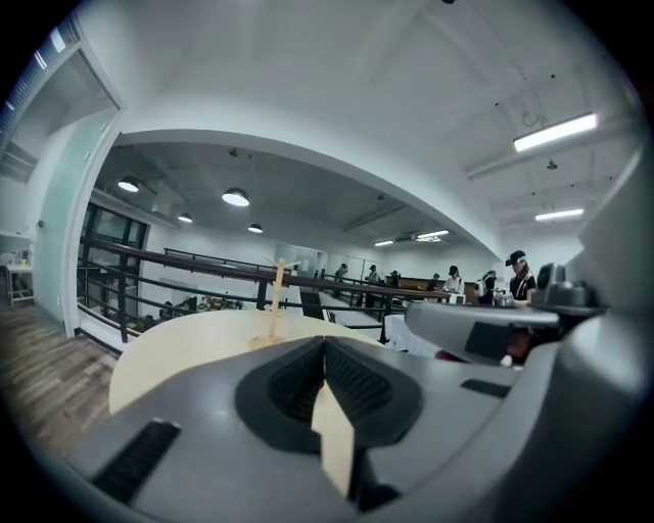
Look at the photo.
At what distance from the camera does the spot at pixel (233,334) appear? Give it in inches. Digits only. 21.4
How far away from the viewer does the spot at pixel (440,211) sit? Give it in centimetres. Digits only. 186.0
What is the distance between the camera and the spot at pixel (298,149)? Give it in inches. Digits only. 48.4
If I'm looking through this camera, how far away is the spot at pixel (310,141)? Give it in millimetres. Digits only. 1234
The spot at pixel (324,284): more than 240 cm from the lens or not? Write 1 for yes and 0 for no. 0
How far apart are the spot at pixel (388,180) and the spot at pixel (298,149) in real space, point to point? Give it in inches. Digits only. 39.4
